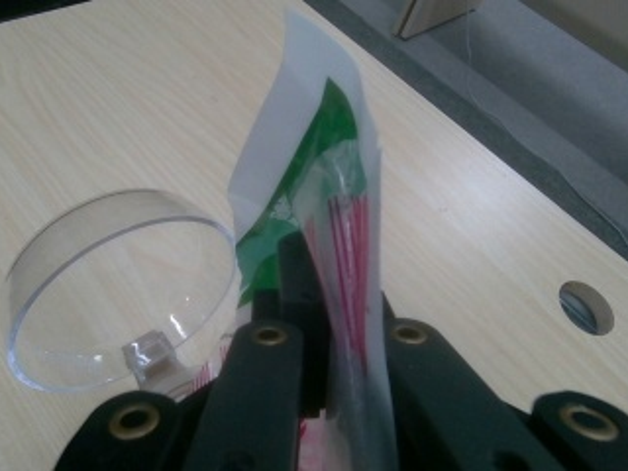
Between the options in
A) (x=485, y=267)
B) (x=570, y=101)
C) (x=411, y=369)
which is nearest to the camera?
(x=411, y=369)

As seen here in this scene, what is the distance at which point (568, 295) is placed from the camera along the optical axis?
38.2cm

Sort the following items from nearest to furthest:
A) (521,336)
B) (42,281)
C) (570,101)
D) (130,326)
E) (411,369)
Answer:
1. (411,369)
2. (42,281)
3. (130,326)
4. (521,336)
5. (570,101)

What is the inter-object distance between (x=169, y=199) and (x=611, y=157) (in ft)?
5.975

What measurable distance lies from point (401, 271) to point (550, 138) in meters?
1.462

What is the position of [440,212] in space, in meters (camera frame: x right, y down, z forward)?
(0.111, -0.020, 0.391)

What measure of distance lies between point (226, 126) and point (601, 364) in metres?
0.362

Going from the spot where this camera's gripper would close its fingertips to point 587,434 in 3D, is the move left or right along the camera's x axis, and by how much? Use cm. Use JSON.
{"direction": "right", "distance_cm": 3.7}

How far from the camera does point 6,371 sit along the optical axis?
9.18 inches

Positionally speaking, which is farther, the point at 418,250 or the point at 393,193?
the point at 393,193

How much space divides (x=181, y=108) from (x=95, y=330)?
21.0cm

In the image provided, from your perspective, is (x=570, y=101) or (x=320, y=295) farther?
(x=570, y=101)

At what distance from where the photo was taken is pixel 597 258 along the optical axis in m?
0.415

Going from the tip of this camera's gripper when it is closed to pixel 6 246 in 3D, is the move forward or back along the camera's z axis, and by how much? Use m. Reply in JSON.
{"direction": "forward", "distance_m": 0.156}

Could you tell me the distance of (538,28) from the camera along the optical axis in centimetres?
194.0

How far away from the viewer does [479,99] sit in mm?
1566

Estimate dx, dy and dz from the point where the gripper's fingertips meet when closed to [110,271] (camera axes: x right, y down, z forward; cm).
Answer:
(-13.7, 1.6, 16.8)

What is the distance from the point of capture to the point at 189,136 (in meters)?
0.360

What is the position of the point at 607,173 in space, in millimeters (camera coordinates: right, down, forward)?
(978, -207, 1527)

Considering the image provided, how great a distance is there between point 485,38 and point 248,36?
1.645 m

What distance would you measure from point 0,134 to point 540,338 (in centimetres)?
45.4

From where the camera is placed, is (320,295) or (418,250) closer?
(320,295)

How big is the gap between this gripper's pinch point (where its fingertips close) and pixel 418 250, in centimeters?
26.6

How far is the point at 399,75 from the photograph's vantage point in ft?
4.995

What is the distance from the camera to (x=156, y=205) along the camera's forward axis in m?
0.124

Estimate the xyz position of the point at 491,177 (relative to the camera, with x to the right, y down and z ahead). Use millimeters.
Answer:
(171, -56, 432)

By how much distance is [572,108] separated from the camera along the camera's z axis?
168.0 cm
